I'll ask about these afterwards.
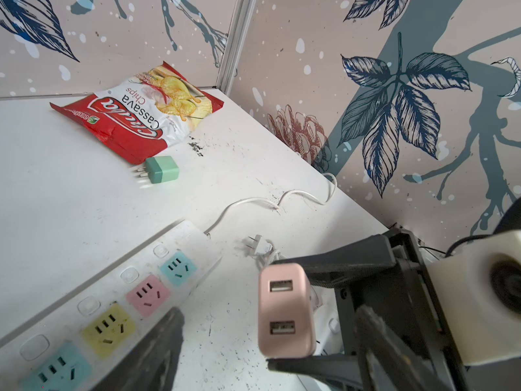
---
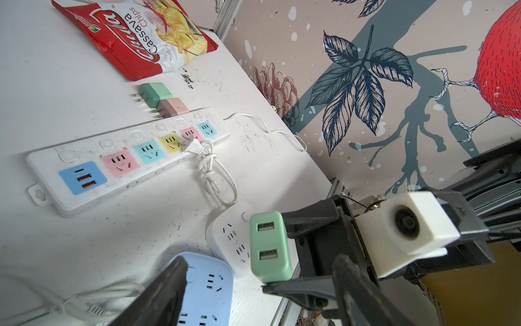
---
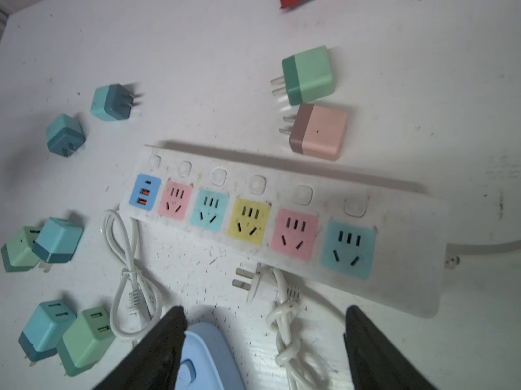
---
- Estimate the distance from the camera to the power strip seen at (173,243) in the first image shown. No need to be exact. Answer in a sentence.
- The range from the camera to the power strip seen at (173,243) in the first image shown is 302 mm.
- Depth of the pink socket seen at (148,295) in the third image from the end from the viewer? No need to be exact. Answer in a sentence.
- The distance from the camera to the pink socket seen at (148,295) in the third image from the end is 252 mm.
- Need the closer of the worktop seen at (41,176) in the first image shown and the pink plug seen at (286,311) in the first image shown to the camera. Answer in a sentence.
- Between the worktop seen at (41,176) in the first image shown and the pink plug seen at (286,311) in the first image shown, the one closer to the camera is the pink plug.
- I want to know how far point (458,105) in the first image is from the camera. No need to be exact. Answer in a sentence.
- The scene depth at point (458,105) in the first image is 458 mm.
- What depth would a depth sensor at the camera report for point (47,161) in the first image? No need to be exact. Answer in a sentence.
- The estimated depth of point (47,161) in the first image from the camera is 342 mm.
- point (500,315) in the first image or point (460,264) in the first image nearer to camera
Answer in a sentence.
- Comparing point (500,315) in the first image and point (460,264) in the first image, the smaller distance from the camera belongs to point (500,315) in the first image.
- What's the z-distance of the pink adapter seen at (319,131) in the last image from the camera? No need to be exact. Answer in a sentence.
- The distance between the lens and the pink adapter seen at (319,131) in the last image is 193 mm.
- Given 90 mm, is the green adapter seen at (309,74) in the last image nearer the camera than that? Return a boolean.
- false
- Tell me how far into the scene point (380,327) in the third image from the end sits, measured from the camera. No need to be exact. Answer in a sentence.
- The z-distance from the camera to point (380,327) in the third image from the end is 77 mm.
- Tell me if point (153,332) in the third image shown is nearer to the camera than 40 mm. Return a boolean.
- false
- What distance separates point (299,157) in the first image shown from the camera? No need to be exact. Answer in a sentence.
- Point (299,157) in the first image shown is at a depth of 666 mm.
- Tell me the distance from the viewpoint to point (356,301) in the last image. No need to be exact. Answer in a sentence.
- Measured from the camera, point (356,301) in the last image is 184 mm away.
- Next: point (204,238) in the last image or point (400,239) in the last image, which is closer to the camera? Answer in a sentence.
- Of point (204,238) in the last image and point (400,239) in the last image, nearest the camera position is point (400,239) in the last image.
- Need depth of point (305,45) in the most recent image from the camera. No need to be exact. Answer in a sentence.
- The scene depth at point (305,45) in the most recent image is 245 mm.
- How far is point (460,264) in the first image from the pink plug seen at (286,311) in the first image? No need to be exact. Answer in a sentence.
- Point (460,264) in the first image and the pink plug seen at (286,311) in the first image sit about 99 mm from each other.
